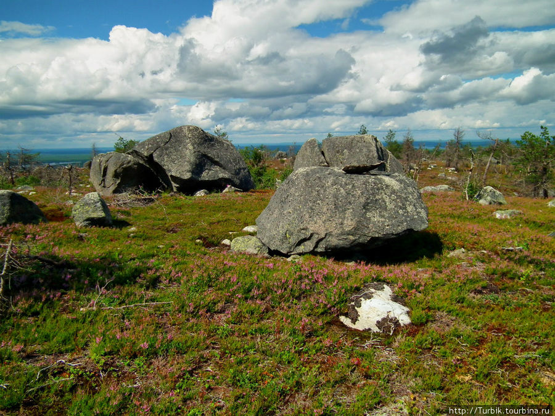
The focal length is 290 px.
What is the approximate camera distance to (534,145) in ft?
126

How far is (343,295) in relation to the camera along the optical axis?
324 inches

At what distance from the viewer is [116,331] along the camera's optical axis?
6.13m

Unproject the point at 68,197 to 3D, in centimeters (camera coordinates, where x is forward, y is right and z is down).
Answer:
(2400, -1702, -85)

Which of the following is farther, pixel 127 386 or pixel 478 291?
pixel 478 291

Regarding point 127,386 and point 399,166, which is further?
point 399,166

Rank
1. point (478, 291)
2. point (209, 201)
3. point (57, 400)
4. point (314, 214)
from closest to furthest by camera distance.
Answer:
1. point (57, 400)
2. point (478, 291)
3. point (314, 214)
4. point (209, 201)

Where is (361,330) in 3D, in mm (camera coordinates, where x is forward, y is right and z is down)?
(7227, 2051, 3013)

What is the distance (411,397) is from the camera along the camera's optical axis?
515cm

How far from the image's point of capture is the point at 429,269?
10.5 metres

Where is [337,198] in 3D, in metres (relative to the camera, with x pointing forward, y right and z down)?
(11.01, 2.25, -0.35)

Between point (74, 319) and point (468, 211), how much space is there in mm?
21321

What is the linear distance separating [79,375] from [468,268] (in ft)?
38.2

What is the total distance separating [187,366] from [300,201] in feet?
24.4

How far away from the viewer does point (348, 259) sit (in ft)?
37.1

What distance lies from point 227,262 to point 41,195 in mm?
24155

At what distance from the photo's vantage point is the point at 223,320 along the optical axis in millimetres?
7191

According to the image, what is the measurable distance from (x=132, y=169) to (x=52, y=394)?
2491 cm

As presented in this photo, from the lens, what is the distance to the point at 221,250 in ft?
41.6

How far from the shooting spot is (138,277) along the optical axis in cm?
860

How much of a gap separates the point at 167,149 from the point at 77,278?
21.2 metres

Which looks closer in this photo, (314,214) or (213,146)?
(314,214)

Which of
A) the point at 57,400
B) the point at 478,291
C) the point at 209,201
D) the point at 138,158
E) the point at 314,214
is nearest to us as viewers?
the point at 57,400
